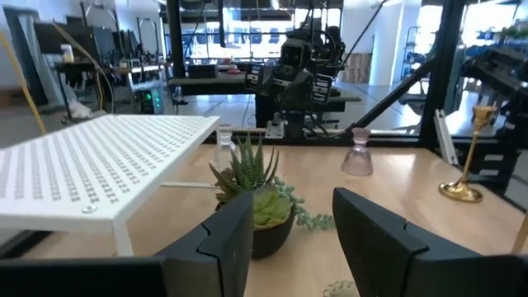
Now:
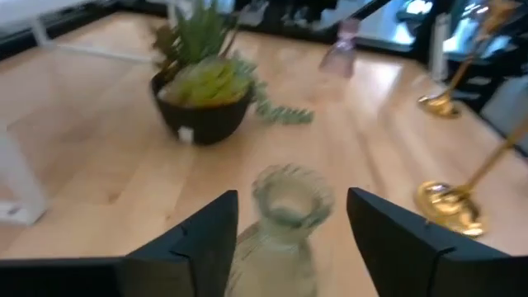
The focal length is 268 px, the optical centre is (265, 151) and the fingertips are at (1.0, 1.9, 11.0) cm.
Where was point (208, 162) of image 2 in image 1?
[265, 276]
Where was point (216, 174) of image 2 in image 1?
[274, 287]
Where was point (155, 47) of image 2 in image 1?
[217, 185]
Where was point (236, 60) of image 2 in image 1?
[278, 184]
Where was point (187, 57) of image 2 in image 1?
[242, 190]
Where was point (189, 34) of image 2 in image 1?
[242, 172]
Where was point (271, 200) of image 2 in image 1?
out of view
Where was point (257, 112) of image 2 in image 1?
[298, 222]
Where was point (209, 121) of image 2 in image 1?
[263, 239]
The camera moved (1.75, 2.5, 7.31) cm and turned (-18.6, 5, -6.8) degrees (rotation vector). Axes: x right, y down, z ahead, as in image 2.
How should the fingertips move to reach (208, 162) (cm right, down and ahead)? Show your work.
Match in image 1: (265, 276)
Lens distortion: small
Without the rotation = (265, 276) rotated by (18.6, -5, 6.8) degrees = (234, 180)
Shift in x = 234 - 208 = 26 px
Pixels from centre = 234 - 265 = -31 px
Depth = (focal length * move right - pixels from centre * move ahead) / shift = (268 * 1.75 - (-31) * 7.31) / 26 = (469 - (-226.61)) / 26 = 695.61 / 26 = 26.8 cm
Right of the camera = (x - centre x) * depth / focal length = (208 - 265) * 26.8 / 268 = -5.7 cm
Down from the camera = (y - centre y) * depth / focal length = (162 - 151) * 26.8 / 268 = 1.1 cm
From the fingertips = (right, down, depth) - fingertips = (-5.7, 1.1, 26.8) - (1.0, 1.9, 11.0) = (-6.7, -0.8, 15.8) cm
Would the fingertips close on that exact spot? no
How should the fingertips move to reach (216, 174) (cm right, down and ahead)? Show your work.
Match in image 1: (274, 287)
Lens distortion: small
Without the rotation = (274, 287) rotated by (18.6, -5, 6.8) degrees = (241, 189)
Shift in x = 241 - 216 = 25 px
Pixels from centre = 241 - 265 = -24 px
Depth = (focal length * move right - pixels from centre * move ahead) / shift = (268 * 1.75 - (-24) * 7.31) / 25 = (469 - (-175.44)) / 25 = 644.44 / 25 = 25.8 cm
Right of the camera = (x - centre x) * depth / focal length = (216 - 265) * 25.8 / 268 = -4.7 cm
Down from the camera = (y - centre y) * depth / focal length = (174 - 151) * 25.8 / 268 = 2.2 cm
From the fingertips = (right, down, depth) - fingertips = (-4.7, 2.2, 25.8) - (1.0, 1.9, 11.0) = (-5.7, 0.3, 14.8) cm
Would the fingertips close on that exact spot? no
